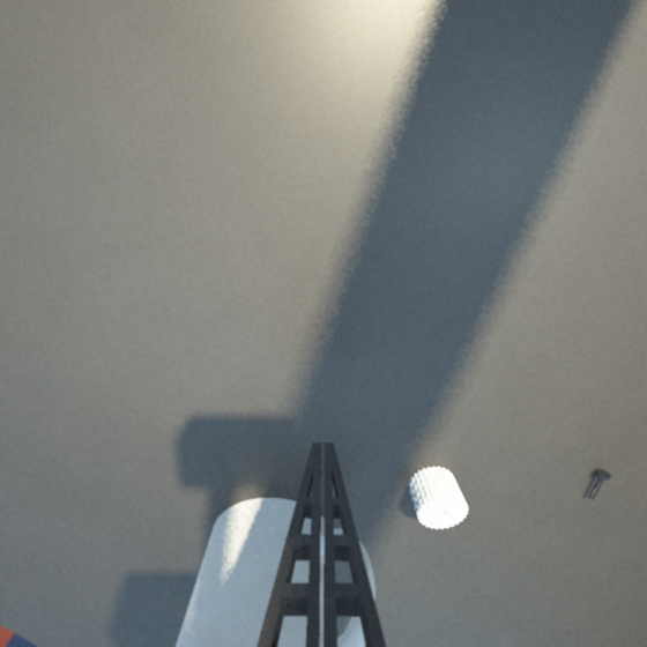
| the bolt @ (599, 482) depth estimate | 8 inches |
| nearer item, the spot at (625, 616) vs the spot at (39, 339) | the spot at (39, 339) |
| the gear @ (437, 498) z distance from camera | 7 inches |
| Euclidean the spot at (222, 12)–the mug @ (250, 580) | 10 inches |
